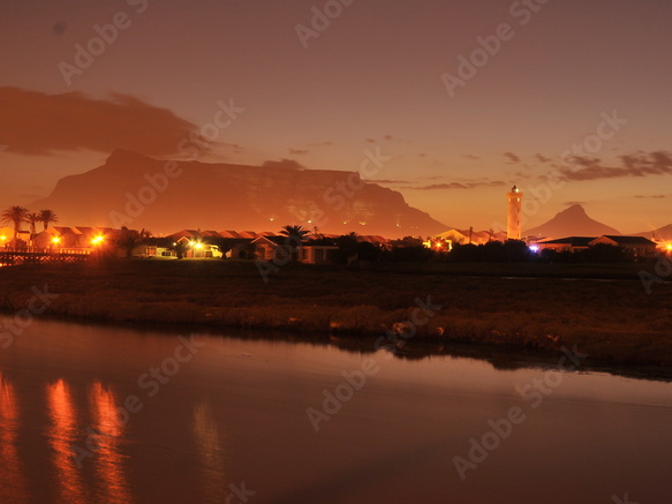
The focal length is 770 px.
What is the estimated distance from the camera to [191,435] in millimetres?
14466

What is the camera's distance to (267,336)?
29.1 m

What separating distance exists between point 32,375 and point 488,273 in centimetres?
4027

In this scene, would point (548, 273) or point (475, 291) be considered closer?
point (475, 291)

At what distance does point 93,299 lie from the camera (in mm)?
38799

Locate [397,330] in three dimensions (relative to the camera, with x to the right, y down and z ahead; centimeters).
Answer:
(226, 286, 2833)

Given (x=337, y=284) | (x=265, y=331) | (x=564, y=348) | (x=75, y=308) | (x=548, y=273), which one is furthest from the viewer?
(x=548, y=273)

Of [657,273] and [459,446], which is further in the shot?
[657,273]

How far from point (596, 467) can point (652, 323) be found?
1564 cm

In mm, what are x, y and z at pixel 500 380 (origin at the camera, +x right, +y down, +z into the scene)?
(4297, 3337, 19978)

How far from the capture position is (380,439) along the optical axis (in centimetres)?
1452

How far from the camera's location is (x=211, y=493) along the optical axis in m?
11.3

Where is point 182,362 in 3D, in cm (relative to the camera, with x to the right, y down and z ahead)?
(-429, 313, 2293)

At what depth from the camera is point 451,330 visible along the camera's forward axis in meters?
27.3

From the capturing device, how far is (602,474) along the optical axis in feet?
40.0

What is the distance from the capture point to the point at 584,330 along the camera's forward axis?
24888 millimetres

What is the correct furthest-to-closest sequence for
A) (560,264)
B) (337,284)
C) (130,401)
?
(560,264)
(337,284)
(130,401)

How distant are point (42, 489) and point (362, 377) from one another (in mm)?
10450

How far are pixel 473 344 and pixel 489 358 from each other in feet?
8.79

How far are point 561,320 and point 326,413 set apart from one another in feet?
45.6

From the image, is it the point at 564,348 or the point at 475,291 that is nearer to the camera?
the point at 564,348

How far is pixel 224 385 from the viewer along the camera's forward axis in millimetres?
19379

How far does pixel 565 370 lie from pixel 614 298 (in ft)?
53.5
